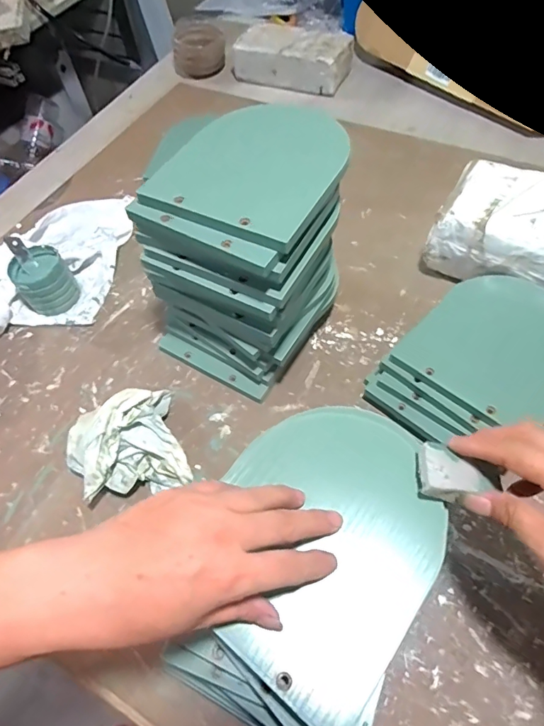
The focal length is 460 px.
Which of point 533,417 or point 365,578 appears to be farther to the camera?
point 533,417

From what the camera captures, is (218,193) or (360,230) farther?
(360,230)

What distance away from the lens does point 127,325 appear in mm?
589

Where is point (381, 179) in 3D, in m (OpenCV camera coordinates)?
(0.171, -0.287, 0.713)

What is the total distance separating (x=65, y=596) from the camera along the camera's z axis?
0.218 m

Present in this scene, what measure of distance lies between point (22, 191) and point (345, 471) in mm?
739

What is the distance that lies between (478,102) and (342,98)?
23.5cm

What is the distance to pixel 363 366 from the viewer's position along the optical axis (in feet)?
1.741

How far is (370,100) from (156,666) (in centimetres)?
90.8

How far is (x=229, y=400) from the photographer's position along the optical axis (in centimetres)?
51.8

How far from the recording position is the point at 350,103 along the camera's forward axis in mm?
835

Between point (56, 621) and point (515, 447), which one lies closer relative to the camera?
point (56, 621)

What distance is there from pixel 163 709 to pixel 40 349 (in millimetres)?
419

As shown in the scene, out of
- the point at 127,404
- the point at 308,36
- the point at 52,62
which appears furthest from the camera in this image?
the point at 52,62

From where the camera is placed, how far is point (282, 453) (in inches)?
13.05

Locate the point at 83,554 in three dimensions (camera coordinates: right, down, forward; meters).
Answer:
(-0.096, 0.097, 0.231)

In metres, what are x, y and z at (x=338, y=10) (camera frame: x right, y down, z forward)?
(0.143, -0.759, 0.984)

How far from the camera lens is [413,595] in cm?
28.1

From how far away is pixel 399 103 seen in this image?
821mm

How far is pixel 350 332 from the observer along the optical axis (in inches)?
22.01

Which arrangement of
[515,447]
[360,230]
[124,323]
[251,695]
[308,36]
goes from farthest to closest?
[308,36] → [360,230] → [124,323] → [251,695] → [515,447]

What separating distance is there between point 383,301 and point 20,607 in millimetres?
491

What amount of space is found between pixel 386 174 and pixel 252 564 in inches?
25.79
